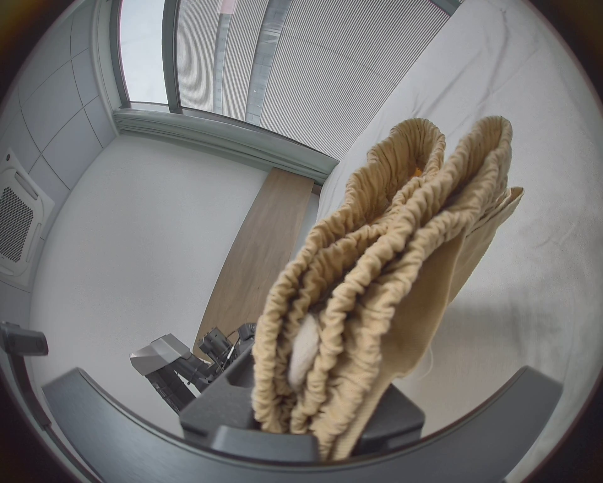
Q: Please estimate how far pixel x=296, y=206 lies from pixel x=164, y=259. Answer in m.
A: about 1.025 metres
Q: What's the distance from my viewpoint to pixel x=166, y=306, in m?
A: about 0.800 metres
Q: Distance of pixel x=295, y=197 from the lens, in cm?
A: about 126.8 centimetres
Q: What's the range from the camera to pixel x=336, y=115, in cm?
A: about 93.3 centimetres
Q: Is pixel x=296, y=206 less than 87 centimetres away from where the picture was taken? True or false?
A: false
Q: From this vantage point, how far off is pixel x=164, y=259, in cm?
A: about 89.0 centimetres
